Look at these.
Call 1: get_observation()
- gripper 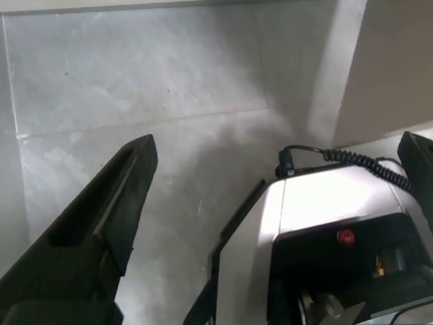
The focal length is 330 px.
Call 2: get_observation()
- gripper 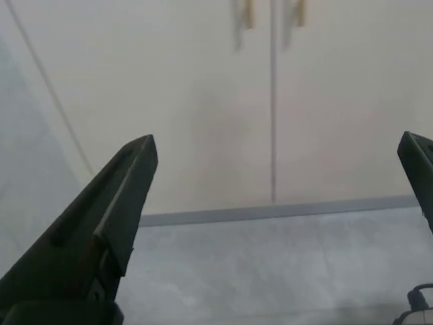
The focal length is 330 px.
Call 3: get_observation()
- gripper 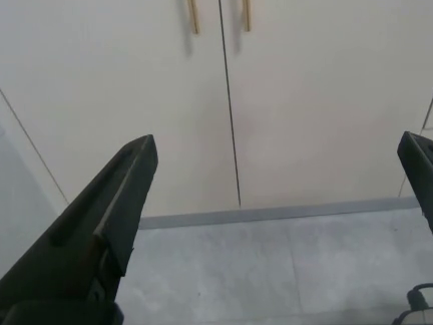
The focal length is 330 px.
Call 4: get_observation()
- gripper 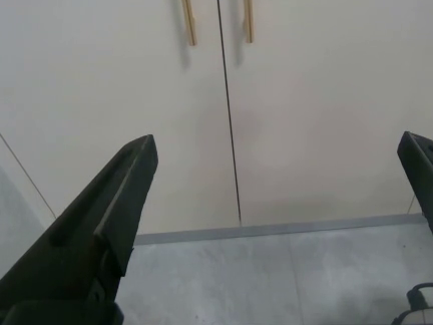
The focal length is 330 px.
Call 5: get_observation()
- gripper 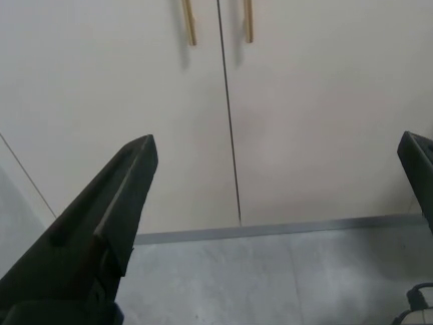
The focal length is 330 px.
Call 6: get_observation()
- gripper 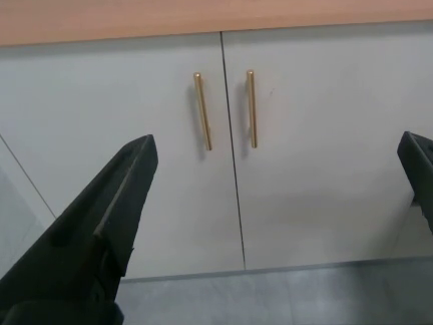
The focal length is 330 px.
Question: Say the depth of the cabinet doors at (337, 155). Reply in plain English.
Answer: The cabinet doors at (337, 155) are at a depth of 633 mm.

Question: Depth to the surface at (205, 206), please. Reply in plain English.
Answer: Seen from the camera, the surface at (205, 206) lies at a depth of 727 mm.

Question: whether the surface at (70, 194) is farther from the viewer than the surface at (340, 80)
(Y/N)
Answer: Y

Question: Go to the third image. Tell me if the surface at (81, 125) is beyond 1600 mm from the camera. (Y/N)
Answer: N

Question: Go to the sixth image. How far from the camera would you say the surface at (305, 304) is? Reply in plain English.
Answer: Seen from the camera, the surface at (305, 304) lies at a depth of 914 mm.

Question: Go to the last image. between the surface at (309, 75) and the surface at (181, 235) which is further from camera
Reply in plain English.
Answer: Between the surface at (309, 75) and the surface at (181, 235), the one lying at greater depth is the surface at (181, 235).

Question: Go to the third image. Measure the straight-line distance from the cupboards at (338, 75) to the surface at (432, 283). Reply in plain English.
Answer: The cupboards at (338, 75) and the surface at (432, 283) sit about 545 mm from each other.

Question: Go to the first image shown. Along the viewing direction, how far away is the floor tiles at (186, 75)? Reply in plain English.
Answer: Along the camera's viewing axis, the floor tiles at (186, 75) are 765 mm out.

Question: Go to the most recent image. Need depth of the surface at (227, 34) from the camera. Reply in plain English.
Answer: The depth of the surface at (227, 34) is 476 mm.

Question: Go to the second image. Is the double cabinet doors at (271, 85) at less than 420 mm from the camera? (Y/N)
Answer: N

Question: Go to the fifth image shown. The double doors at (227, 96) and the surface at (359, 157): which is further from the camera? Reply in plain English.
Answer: Checking the double doors at (227, 96) against the surface at (359, 157), the farther from the camera turns out to be the surface at (359, 157).

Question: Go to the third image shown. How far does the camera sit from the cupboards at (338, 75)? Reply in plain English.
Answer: The distance between the lens and the cupboards at (338, 75) is 585 mm.

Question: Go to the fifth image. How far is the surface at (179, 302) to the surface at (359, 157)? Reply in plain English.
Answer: Between the surface at (179, 302) and the surface at (359, 157), the distance is 516 mm.

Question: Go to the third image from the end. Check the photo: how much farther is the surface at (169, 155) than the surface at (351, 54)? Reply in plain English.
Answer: Relative to the surface at (351, 54), the surface at (169, 155) is further back by 136 mm.

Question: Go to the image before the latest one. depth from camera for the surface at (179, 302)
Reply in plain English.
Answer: The estimated depth of the surface at (179, 302) from the camera is 770 mm.

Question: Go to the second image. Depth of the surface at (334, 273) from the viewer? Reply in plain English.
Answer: The surface at (334, 273) is at a depth of 776 mm.

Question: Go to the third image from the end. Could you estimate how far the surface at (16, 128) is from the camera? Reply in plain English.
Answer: The photo places the surface at (16, 128) at a depth of 595 mm.

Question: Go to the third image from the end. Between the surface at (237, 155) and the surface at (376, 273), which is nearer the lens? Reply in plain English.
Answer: Looking at the surface at (376, 273) and the surface at (237, 155), what sits nearer the lens is the surface at (237, 155).

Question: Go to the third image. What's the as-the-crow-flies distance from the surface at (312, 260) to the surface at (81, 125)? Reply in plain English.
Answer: The surface at (81, 125) lies at a distance from the surface at (312, 260) of about 610 mm.

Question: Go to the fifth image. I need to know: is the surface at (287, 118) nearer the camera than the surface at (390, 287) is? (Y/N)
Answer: Y

